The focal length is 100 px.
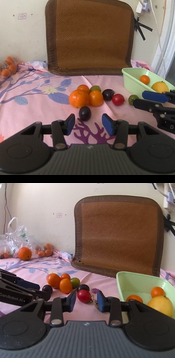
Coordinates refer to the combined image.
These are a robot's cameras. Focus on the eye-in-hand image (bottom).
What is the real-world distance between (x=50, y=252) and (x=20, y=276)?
0.258 metres

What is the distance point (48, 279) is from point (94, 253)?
0.884ft

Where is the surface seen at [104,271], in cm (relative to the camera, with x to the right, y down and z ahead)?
(6.2, 0.3, 37.3)

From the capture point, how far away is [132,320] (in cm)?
5.5

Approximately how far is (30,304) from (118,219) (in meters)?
0.403

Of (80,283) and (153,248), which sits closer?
(80,283)

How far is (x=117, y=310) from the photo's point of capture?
75 millimetres

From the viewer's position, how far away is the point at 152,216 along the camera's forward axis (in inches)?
11.46

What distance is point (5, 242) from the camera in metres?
0.421

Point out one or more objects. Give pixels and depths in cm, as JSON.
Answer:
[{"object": "pale green tub", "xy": [139, 282], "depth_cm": 26.0}, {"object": "red tomato", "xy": [84, 296], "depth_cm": 20.4}]

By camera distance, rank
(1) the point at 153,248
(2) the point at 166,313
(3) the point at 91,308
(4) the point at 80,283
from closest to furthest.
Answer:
(2) the point at 166,313
(3) the point at 91,308
(4) the point at 80,283
(1) the point at 153,248

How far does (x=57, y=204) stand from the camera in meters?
0.425

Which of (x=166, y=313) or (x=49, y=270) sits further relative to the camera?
(x=49, y=270)

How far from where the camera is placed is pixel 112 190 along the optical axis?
1.050ft

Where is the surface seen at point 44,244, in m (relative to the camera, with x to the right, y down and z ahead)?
(-0.235, -0.144, 0.509)

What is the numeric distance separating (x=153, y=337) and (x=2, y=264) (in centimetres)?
51.5

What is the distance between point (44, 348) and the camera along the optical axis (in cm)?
3.2

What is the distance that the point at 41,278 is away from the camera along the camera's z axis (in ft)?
0.927
